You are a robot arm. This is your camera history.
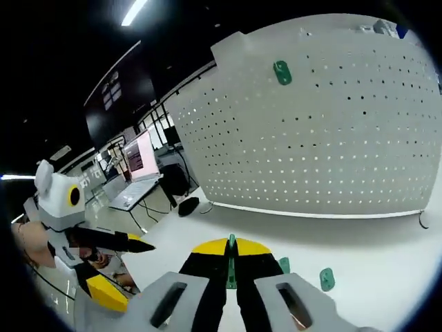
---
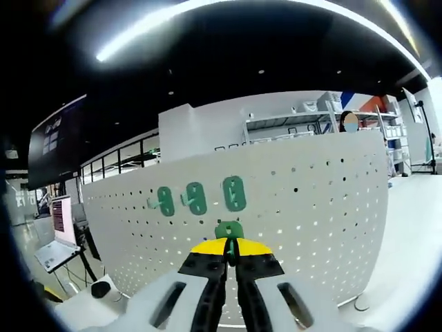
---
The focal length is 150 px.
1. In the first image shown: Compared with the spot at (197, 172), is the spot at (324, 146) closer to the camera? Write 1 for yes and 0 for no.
1
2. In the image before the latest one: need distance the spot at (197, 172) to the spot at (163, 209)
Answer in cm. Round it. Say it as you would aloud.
Two hundred thirty-five centimetres
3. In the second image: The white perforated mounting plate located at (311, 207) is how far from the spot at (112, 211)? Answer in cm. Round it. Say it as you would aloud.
Thirty-six centimetres
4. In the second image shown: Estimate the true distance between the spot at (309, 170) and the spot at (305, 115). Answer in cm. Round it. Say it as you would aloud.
Two hundred thirty-eight centimetres
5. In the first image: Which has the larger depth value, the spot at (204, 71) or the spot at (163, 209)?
The spot at (204, 71)
